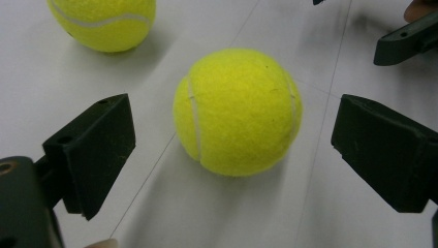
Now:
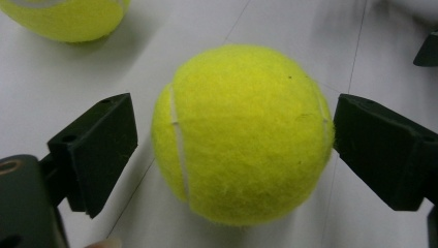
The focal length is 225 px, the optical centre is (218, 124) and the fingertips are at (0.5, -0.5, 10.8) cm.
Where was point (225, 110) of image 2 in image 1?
[223, 86]
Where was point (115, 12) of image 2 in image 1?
[144, 29]
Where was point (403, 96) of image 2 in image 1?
[377, 94]
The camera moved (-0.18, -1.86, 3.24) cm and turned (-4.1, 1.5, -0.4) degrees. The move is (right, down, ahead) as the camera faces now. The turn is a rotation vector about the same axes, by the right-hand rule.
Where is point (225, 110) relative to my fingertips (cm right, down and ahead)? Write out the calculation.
Match in image 1: (223, 86)
Lens distortion: small
Without the rotation = (223, 86) rotated by (4.1, -1.5, 0.4) degrees = (217, 69)
Shift in y = 69 - 110 = -41 px
Pixels from centre = 69 - 124 = -55 px
Depth = (focal length * move down - pixels from centre * move ahead) / shift = (225 * (-1.86) - (-55) * 3.24) / (-41) = (-418.5 - (-178.2)) / (-41) = -240.3 / (-41) = 5.9 cm
Right of the camera = (x - centre x) * depth / focal length = (225 - 218) * 5.9 / 225 = 0.2 cm
Down from the camera = (y - centre y) * depth / focal length = (110 - 124) * 5.9 / 225 = -0.4 cm
From the fingertips = (right, down, depth) - fingertips = (0.2, -0.4, 5.9) - (0.5, -0.5, 10.8) = (-0.3, 0.1, -4.9) cm
Is that point where the fingertips would close? maybe
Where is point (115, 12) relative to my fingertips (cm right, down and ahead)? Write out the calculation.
Match in image 1: (144, 29)
Lens distortion: small
Without the rotation = (144, 29) rotated by (4.1, -1.5, 0.4) degrees = (136, 8)
Shift in x = 136 - 115 = 21 px
Pixels from centre = 136 - 218 = -82 px
Depth = (focal length * move right - pixels from centre * move ahead) / shift = (225 * (-0.18) - (-82) * 3.24) / 21 = (-40.5 - (-265.68)) / 21 = 225.18 / 21 = 10.7 cm
Right of the camera = (x - centre x) * depth / focal length = (115 - 218) * 10.7 / 225 = -4.9 cm
Down from the camera = (y - centre y) * depth / focal length = (12 - 124) * 10.7 / 225 = -5.3 cm
From the fingertips = (right, down, depth) - fingertips = (-4.9, -5.3, 10.7) - (0.5, -0.5, 10.8) = (-5.4, -4.8, -0.1) cm
Is that point where the fingertips would close? no
